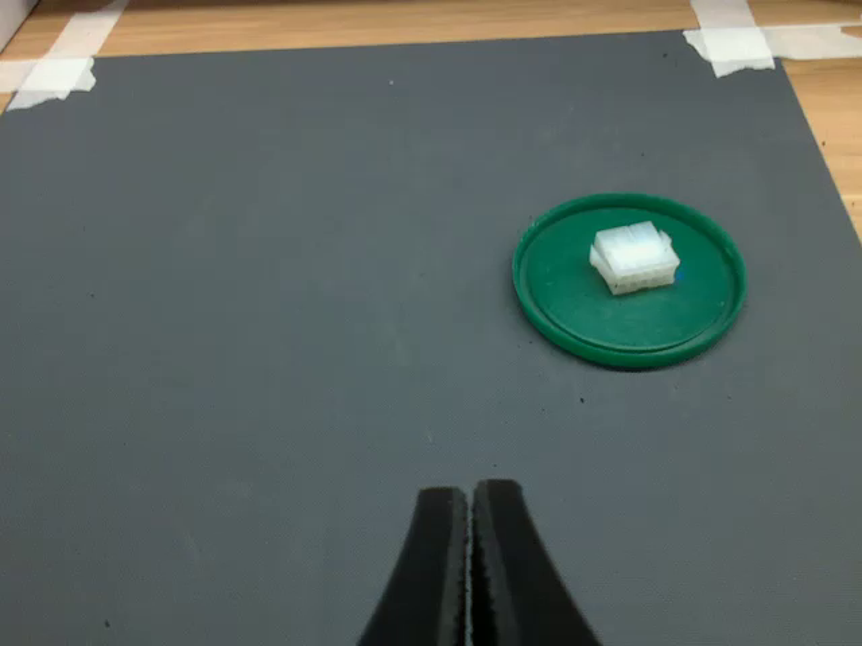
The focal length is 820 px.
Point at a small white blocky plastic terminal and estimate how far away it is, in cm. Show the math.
Location: (635, 257)
Edges: (593, 266), (673, 249)
Apparent size = sqrt((673 - 593)^2 + (266 - 249)^2) = 82 px
Physical size ≈ 3.0 cm
Depth = focal length * physical size / apparent size = 820 * 3.0 / 82 = 30.0 cm
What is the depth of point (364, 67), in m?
0.431
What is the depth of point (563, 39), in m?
0.432
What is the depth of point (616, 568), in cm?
24.2
